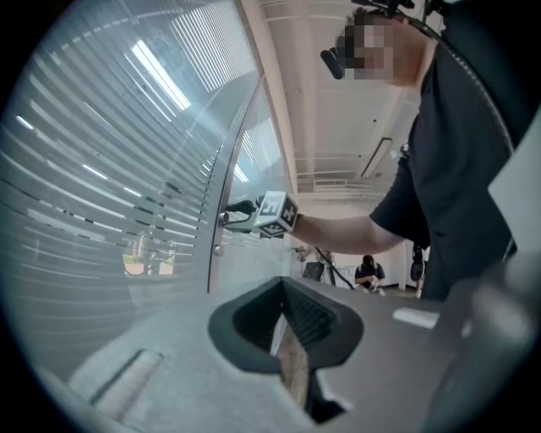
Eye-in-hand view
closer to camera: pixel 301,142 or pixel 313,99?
pixel 313,99
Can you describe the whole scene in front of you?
A fisheye view shows dark gripper jaws at the bottom, with a large glossy panel covered in striped reflections on the left. On the right, a person in a dark short-sleeved top and head-worn gear reaches toward the panel, with a cube bearing black-and-white markers near their hand. Behind them is a bright room with a white ceiling and another person in dark clothing in the distance.
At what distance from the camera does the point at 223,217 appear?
~353 millimeters
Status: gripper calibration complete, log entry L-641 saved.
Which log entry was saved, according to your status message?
L-641
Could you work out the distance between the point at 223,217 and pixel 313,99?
~2579 millimeters
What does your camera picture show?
It shows a person in a dark top reaching toward a shiny panel with a marker-covered device, seen past a dark gripper in a bright room.
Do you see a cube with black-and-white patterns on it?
Yes, near the person's hand.
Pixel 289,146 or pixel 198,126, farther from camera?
pixel 289,146
